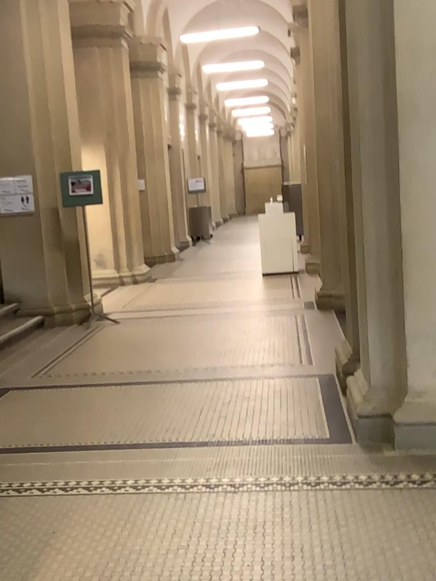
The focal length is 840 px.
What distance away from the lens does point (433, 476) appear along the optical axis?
418cm

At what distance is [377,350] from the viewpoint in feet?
15.5

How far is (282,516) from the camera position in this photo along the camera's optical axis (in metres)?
3.76

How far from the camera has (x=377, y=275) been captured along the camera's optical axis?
4.66 metres

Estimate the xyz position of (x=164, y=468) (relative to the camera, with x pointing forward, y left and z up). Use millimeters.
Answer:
(4519, 291, -963)

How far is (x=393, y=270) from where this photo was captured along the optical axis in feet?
15.2

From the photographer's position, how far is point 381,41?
4524 mm

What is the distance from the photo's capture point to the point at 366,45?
458cm

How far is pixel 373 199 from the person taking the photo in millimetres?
4595

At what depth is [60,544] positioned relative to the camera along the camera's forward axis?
11.7 feet
